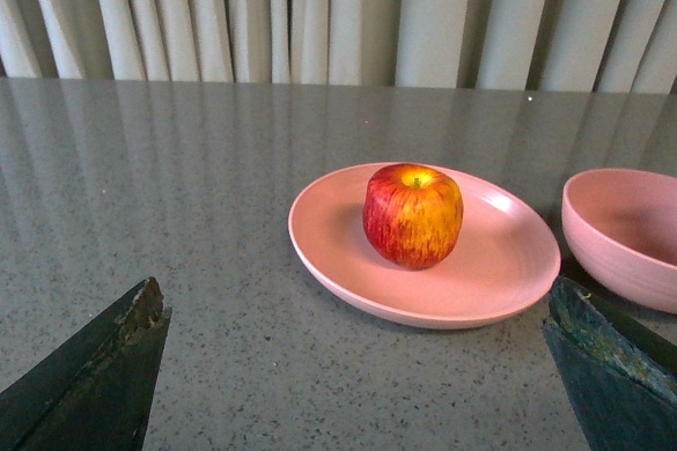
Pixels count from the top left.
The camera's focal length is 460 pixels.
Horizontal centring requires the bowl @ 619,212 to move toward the left.
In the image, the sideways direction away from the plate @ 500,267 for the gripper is left.
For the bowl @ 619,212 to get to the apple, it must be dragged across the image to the left.
